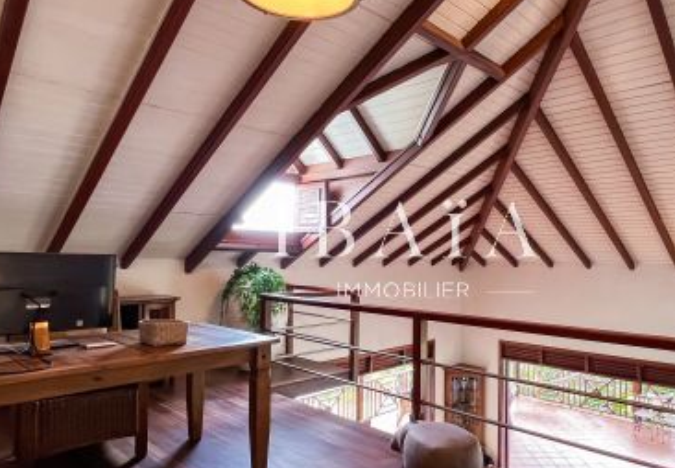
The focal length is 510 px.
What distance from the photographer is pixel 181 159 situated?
13.0 ft

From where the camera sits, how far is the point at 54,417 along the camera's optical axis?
2780 millimetres

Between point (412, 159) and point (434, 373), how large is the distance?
452cm

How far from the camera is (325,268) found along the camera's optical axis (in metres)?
6.77

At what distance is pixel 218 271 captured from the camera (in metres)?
5.55

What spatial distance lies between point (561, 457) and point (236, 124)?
7154 millimetres

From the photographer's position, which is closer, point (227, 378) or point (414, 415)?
point (414, 415)

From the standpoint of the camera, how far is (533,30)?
4.08 metres

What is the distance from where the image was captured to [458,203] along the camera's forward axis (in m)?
6.61

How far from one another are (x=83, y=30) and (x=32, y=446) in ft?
7.03

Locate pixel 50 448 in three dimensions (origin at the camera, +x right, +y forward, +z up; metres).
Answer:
(-1.44, 2.78, -1.11)

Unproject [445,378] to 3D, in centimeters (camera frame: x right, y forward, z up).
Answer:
(182, 813, -240)

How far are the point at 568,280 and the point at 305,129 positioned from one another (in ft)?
18.0

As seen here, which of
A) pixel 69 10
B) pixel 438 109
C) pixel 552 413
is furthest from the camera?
pixel 552 413

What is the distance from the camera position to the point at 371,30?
11.2 feet

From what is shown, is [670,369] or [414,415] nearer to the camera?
[414,415]

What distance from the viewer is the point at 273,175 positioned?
14.3 ft

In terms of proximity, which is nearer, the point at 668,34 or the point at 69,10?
the point at 69,10

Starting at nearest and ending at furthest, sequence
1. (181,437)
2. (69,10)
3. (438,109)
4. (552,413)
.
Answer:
(69,10) → (181,437) → (438,109) → (552,413)

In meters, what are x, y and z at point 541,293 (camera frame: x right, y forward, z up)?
(3.36, 7.89, -0.98)

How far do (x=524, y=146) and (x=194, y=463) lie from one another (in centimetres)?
465

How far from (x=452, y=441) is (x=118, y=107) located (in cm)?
274

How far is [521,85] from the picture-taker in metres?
4.65
